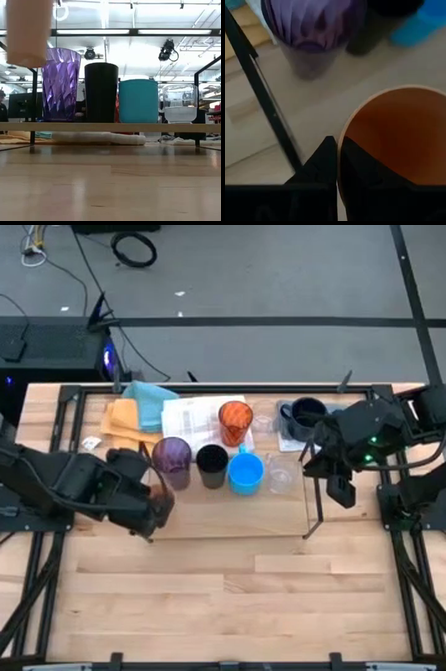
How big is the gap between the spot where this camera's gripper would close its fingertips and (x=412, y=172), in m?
0.071

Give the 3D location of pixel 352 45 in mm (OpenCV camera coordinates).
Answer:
(25, -98, 303)

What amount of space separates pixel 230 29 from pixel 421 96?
174mm

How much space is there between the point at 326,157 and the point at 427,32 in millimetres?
285

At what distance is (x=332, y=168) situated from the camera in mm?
69

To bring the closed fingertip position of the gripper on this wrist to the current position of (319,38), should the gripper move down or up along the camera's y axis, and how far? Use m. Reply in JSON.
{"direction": "up", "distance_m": 0.077}

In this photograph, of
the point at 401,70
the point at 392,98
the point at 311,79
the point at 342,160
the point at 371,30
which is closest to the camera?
the point at 342,160

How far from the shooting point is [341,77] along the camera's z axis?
1.099ft

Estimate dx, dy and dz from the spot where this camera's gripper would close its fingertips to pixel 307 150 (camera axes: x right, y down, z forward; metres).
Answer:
(-0.048, 0.043, 0.206)

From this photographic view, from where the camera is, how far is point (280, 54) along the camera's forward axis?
12.63 inches

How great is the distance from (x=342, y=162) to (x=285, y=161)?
0.288 meters

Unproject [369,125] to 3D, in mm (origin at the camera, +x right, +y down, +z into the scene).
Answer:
(28, 13, 171)

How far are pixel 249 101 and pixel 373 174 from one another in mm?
329

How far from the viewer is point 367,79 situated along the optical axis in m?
0.342

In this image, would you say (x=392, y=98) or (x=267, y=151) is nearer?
(x=392, y=98)

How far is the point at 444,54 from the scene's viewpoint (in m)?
0.383

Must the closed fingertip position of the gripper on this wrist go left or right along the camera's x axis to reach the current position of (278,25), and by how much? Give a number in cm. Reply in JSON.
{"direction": "left", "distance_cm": 4.8}

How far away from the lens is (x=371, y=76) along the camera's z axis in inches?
13.53

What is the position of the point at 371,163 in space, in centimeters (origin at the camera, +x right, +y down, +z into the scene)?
(1.3, 1.9, 7.3)

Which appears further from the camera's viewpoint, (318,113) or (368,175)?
(318,113)

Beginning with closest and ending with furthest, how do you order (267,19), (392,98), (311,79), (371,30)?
1. (392,98)
2. (267,19)
3. (371,30)
4. (311,79)

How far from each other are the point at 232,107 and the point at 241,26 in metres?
0.148

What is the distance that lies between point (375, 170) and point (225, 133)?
33.9cm

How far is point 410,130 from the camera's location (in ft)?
0.489

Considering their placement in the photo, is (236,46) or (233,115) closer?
(236,46)

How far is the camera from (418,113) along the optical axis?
131 millimetres

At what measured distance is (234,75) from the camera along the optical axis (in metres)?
0.345
